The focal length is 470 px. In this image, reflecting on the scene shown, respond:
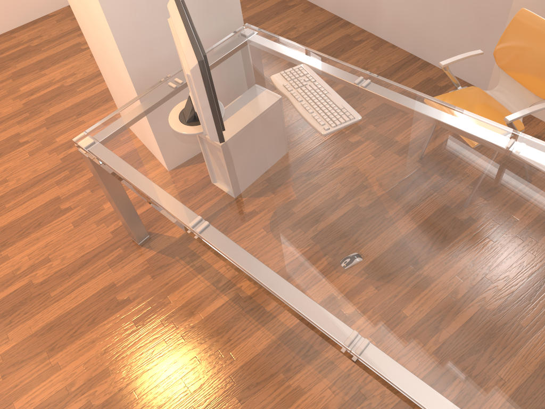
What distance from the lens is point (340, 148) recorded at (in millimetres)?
1823

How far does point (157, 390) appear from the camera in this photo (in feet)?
6.77

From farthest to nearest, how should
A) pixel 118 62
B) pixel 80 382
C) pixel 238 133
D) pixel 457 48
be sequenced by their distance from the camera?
pixel 457 48, pixel 118 62, pixel 80 382, pixel 238 133

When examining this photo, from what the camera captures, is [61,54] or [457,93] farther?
[61,54]

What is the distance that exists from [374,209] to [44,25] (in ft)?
13.0

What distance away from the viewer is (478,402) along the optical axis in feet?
3.92

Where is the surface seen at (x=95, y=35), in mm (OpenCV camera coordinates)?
(-936, -889, 2490)

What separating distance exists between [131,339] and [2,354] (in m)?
0.63

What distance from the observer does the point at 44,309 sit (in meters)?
2.39

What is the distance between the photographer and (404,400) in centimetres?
125

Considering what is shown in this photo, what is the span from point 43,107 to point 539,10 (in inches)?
129

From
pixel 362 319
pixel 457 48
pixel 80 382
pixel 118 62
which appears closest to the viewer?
pixel 362 319

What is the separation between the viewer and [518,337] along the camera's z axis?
129cm

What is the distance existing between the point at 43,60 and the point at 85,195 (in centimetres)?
172

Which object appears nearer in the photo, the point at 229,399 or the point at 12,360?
the point at 229,399

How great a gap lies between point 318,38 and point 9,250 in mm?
2604

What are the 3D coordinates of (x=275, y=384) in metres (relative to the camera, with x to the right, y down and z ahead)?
(0.01, 0.77, 2.02)

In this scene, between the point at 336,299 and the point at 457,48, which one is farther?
the point at 457,48

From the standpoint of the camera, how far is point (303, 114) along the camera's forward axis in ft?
6.37

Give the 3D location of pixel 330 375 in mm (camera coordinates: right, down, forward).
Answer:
(250, 733, 2021)

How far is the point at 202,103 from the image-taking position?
170cm

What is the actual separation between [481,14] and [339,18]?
1289 mm

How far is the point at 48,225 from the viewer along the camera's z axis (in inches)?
108
